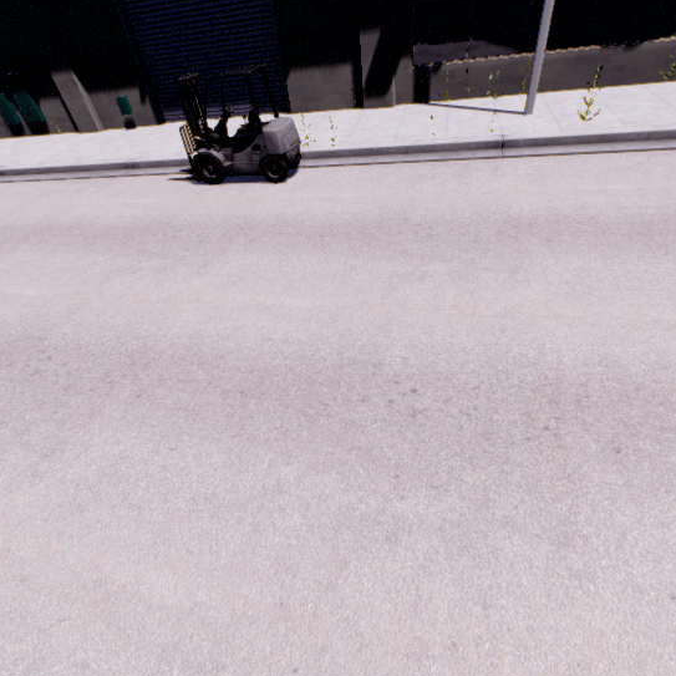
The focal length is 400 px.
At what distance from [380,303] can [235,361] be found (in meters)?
2.12

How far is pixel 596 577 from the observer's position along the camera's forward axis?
2885mm

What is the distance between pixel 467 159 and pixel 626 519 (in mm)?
8179

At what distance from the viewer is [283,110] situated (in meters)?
13.6

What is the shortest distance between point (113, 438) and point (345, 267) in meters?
4.00

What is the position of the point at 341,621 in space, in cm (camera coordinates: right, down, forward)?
(2, 204, 283)

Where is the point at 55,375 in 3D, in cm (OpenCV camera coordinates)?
(-375, 50, 518)

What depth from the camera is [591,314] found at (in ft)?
16.2

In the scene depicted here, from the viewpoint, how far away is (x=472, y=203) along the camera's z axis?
7.55 meters

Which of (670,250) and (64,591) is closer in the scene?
(64,591)

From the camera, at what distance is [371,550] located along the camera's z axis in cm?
317

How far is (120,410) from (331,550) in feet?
9.83

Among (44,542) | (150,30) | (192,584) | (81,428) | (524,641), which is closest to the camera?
(524,641)

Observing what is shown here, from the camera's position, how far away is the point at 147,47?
13.2m

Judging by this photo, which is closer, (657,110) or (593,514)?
(593,514)

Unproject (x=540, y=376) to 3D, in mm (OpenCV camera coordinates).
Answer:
(2164, 416, 4306)

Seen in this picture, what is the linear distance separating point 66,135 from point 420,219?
15562 millimetres

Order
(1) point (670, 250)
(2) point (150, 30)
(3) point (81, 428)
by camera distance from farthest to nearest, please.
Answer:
(2) point (150, 30), (1) point (670, 250), (3) point (81, 428)

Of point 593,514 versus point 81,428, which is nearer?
point 593,514

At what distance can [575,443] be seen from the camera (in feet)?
12.1

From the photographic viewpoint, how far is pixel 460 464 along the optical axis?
11.9ft

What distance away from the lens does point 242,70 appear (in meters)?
8.72

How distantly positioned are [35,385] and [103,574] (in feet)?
9.95
